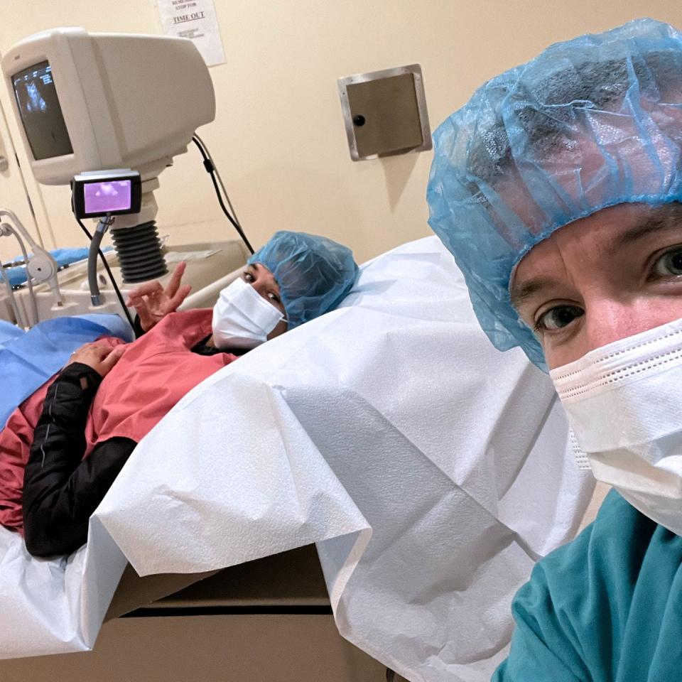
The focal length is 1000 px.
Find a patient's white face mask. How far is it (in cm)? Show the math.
Position in the image: (243, 317)
Opposite edges: (222, 347), (258, 293)
Size in the image = sqrt((258 - 222)^2 + (347 - 293)^2) = 65 px
Physical size: about 13.9 cm
Distance from the camera = focal length * physical size / size in the image = 1000 * 13.9 / 65 = 213.8 cm
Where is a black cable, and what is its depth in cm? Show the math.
Position in the image: (219, 195)
Opposite edges: (193, 137), (250, 252)
Size in the image = sqrt((250 - 193)^2 + (252 - 137)^2) = 128 px
Physical size: about 32.7 cm
Distance from the camera = focal length * physical size / size in the image = 1000 * 32.7 / 128 = 255.5 cm
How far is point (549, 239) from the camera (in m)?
1.33
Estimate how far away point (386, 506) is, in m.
1.62
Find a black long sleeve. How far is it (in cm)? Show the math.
Position in the image: (67, 467)
Opposite edges: (52, 554), (84, 365)
Size in the image = sqrt((84 - 52)^2 + (554 - 365)^2) = 192 px
Physical size: about 33.5 cm
Distance from the camera = focal length * physical size / size in the image = 1000 * 33.5 / 192 = 174.5 cm
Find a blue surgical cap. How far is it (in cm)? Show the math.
Position in the image: (308, 273)
Opposite edges: (268, 242), (342, 299)
Size in the image = sqrt((342 - 268)^2 + (299 - 242)^2) = 93 px
Physical size: about 20.2 cm
Distance from the camera = focal length * physical size / size in the image = 1000 * 20.2 / 93 = 217.2 cm
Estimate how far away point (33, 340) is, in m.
2.11
